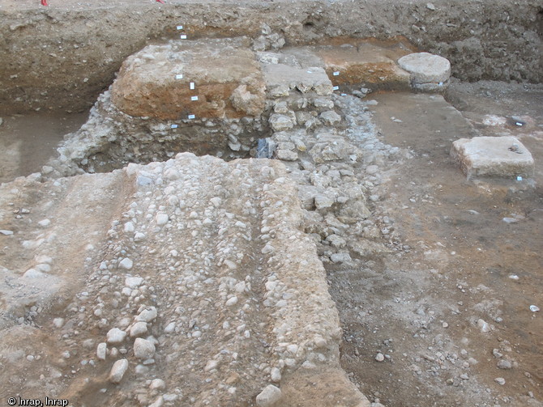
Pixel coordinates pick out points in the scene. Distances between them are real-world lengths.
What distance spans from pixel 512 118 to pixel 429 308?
14.5 feet

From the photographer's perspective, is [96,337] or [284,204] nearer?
[96,337]

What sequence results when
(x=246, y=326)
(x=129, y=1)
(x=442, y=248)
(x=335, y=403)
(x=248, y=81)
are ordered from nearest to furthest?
(x=335, y=403)
(x=246, y=326)
(x=442, y=248)
(x=248, y=81)
(x=129, y=1)

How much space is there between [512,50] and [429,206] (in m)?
5.04

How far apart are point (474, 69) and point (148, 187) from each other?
262 inches

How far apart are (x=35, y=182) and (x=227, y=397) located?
249 cm

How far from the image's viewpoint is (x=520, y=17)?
8.06 metres

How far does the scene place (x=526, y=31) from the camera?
816 centimetres

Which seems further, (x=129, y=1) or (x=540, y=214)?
(x=129, y=1)

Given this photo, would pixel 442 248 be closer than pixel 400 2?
Yes

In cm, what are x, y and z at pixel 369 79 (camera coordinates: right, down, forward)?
(145, -184, 697)

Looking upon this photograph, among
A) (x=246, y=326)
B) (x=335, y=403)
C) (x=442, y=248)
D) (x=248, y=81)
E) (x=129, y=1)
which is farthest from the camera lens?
(x=129, y=1)

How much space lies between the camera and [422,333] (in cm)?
344

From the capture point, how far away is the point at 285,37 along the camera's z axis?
7.38 metres

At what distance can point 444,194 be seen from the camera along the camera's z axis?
495 centimetres

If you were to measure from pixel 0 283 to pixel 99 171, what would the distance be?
346 cm

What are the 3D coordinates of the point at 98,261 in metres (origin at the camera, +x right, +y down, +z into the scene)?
(-1.10, 0.37, 3.00)

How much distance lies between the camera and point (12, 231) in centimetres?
325

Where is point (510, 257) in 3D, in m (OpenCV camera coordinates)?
(2.09, 0.47, 4.12)

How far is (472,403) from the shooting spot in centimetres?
293

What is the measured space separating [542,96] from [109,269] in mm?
7692

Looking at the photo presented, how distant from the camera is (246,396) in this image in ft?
7.60

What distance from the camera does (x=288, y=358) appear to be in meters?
2.51
